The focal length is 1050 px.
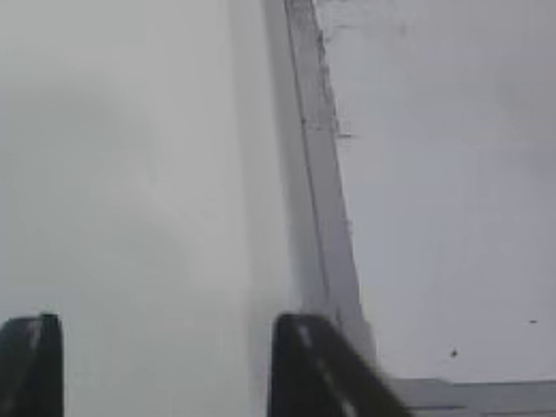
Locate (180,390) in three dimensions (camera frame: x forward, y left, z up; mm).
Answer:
(331, 30, -56)

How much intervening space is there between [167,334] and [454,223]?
10.2 cm

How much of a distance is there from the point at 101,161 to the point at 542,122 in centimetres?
15.6

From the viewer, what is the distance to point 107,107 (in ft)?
1.289

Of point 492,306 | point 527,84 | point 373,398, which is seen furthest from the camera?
point 527,84

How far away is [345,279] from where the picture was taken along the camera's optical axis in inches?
13.72

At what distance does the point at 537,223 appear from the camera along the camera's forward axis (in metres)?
0.362

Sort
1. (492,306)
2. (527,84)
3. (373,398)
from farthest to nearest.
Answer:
(527,84)
(492,306)
(373,398)

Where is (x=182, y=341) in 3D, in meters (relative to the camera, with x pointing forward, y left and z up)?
(0.340, 0.031, -0.042)

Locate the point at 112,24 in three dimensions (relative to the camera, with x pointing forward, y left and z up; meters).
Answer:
(0.417, 0.067, 0.074)

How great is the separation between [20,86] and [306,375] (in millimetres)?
318

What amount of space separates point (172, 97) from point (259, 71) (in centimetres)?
3.6

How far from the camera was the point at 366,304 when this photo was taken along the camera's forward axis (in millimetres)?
344

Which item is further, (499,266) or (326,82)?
(326,82)

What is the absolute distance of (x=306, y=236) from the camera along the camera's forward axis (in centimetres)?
35.8

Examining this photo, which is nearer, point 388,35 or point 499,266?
point 499,266

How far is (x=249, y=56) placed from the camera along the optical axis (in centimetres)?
40.8

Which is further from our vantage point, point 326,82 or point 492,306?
point 326,82

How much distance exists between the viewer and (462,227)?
36.0cm

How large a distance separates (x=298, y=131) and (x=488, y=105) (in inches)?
2.68

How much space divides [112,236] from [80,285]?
0.070ft

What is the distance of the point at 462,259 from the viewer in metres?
0.354

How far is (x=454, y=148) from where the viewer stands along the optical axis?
1.240 feet
